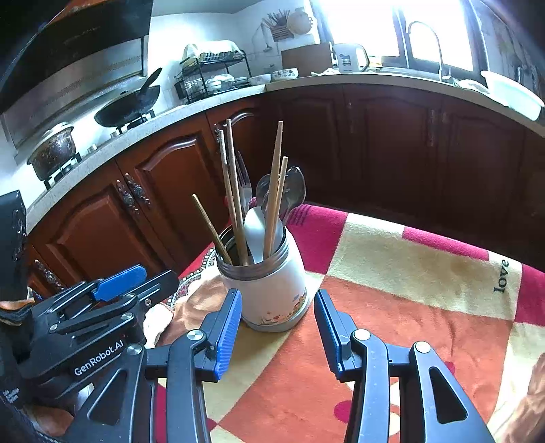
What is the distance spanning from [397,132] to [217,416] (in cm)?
99.4

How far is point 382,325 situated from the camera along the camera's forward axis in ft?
0.764

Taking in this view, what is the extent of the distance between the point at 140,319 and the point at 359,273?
0.278 meters

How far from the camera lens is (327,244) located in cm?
32.3

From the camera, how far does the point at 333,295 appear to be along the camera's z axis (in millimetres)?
285

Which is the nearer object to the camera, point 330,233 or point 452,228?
point 330,233

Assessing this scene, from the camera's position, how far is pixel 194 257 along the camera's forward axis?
87.8 centimetres

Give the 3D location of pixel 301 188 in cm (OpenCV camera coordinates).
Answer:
(2.7, -5.1, 19.7)

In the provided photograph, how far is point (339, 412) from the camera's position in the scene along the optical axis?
16.8 cm

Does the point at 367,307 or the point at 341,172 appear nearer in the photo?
the point at 367,307

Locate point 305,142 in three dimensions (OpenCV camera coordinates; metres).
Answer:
(0.156, -0.501, 0.971)

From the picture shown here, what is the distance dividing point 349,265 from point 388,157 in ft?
2.382

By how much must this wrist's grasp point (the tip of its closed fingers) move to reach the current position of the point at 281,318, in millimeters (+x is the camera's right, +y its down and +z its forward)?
(8, 54, 112)

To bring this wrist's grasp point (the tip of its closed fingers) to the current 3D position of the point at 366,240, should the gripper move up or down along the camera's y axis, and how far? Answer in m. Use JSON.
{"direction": "up", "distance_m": 0.040}

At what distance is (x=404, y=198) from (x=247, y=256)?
90.7cm

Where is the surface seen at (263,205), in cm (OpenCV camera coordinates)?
(-1.1, -3.9, 21.9)

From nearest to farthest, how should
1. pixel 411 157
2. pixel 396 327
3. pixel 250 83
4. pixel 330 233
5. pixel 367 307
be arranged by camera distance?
1. pixel 396 327
2. pixel 367 307
3. pixel 330 233
4. pixel 411 157
5. pixel 250 83

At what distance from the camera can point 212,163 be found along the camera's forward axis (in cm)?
79.8

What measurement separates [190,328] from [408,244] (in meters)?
0.353

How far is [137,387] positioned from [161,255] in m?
0.790

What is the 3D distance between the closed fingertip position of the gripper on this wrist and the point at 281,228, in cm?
9.8

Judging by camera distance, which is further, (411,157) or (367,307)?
(411,157)

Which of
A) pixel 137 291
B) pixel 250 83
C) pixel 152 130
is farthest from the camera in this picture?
pixel 250 83

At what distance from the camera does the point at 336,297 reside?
0.281m

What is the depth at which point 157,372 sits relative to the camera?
60mm

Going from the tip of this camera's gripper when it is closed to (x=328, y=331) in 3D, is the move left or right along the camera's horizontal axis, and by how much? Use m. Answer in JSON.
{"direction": "right", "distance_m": 0.023}

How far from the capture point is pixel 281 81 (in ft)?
2.563
